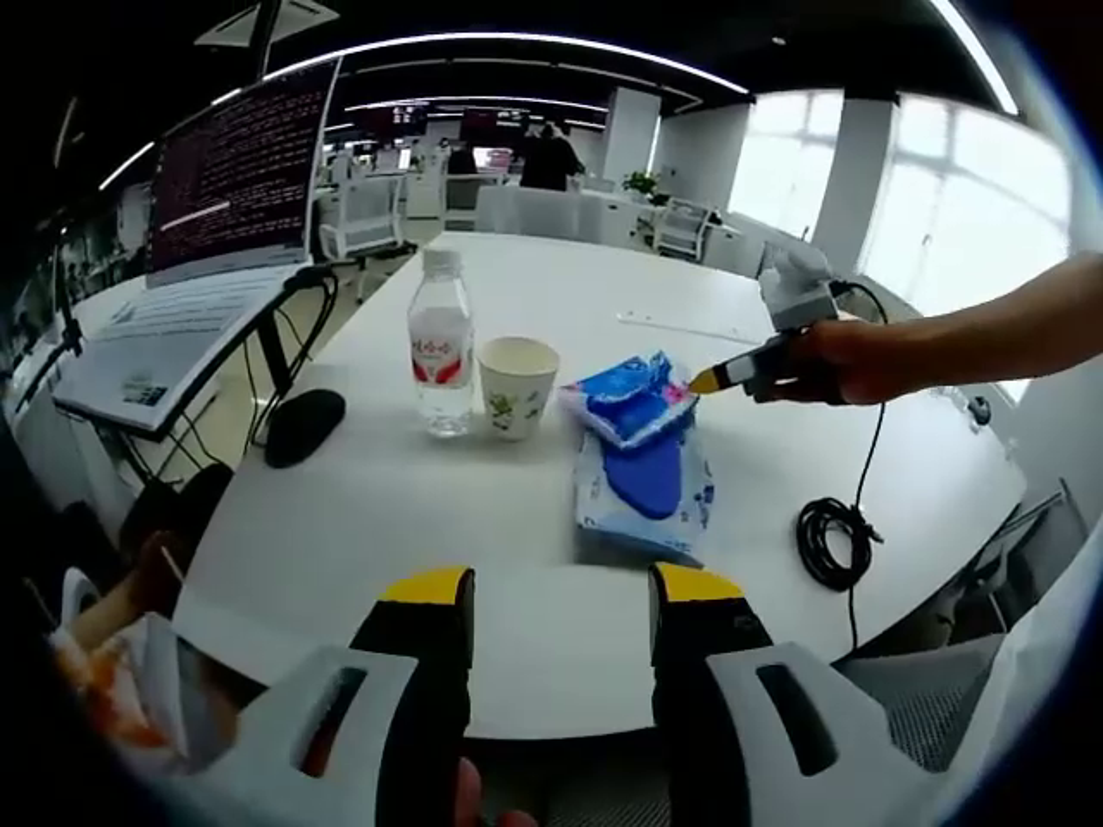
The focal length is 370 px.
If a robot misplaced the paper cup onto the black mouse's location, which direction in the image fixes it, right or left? Right.
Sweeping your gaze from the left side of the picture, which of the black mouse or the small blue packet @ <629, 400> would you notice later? The small blue packet.
